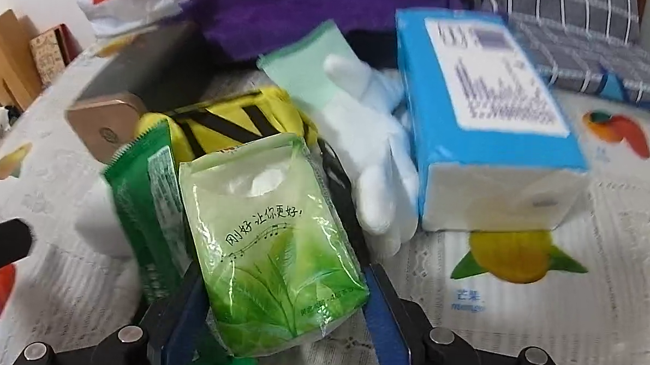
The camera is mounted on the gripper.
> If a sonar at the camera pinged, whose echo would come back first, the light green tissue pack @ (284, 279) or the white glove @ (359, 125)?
the light green tissue pack
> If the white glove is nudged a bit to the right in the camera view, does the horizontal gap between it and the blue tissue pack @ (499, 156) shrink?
yes
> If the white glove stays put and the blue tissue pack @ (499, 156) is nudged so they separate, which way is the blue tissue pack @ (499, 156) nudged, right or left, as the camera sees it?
right
